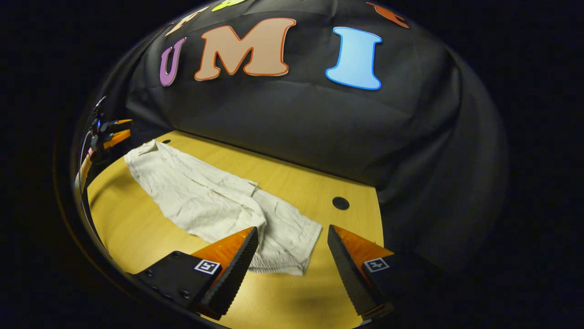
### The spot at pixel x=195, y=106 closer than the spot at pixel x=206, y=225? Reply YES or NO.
NO.

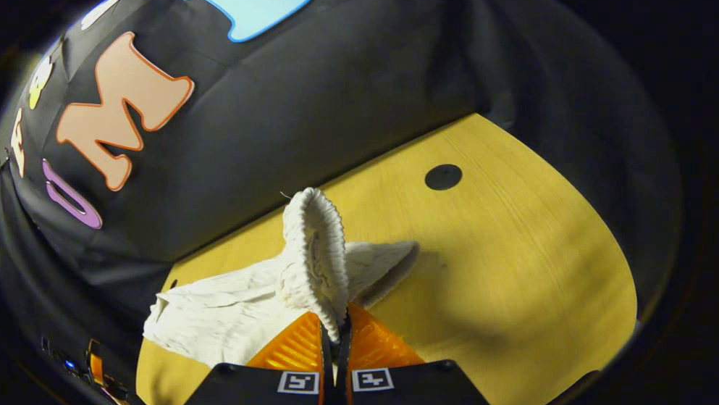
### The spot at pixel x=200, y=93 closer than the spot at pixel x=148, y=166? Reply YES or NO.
YES.

